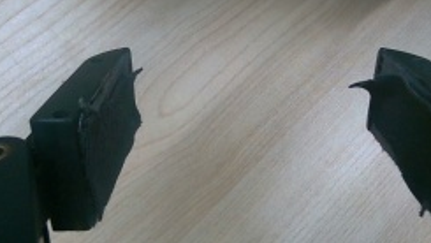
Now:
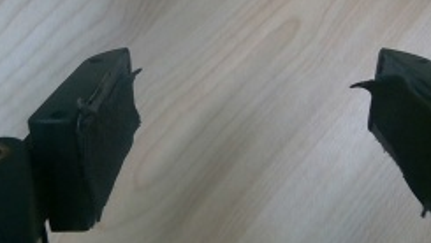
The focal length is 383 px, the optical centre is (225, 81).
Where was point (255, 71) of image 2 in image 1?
[277, 19]
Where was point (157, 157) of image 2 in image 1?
[181, 88]
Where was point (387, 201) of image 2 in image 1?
hidden
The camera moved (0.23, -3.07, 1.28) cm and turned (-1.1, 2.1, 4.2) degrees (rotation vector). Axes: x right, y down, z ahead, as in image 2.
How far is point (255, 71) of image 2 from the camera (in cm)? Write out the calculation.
Match in image 1: (277, 19)
Lens distortion: small
With the camera's turn undone = (277, 19) rotated by (1.1, -2.1, -4.2) degrees = (258, 9)
Parallax in y = 9 - 71 = -62 px
Pixels from centre = 9 - 81 = -72 px
Depth = (focal length * move down - pixels from centre * move ahead) / parallax = (383 * (-3.07) - (-72) * 1.28) / (-62) = (-1175.81 - (-92.16)) / (-62) = -1083.65 / (-62) = 17.5 cm
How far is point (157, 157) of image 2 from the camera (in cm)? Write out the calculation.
Match in image 1: (181, 88)
Lens distortion: small
With the camera's turn undone = (181, 88) rotated by (1.1, -2.1, -4.2) degrees = (167, 84)
Parallax in y = 84 - 157 = -73 px
Pixels from centre = 84 - 81 = 3 px
Depth = (focal length * move down - pixels from centre * move ahead) / parallax = (383 * (-3.07) - 3 * 1.28) / (-73) = (-1175.81 - 3.84) / (-73) = -1179.65 / (-73) = 16.2 cm
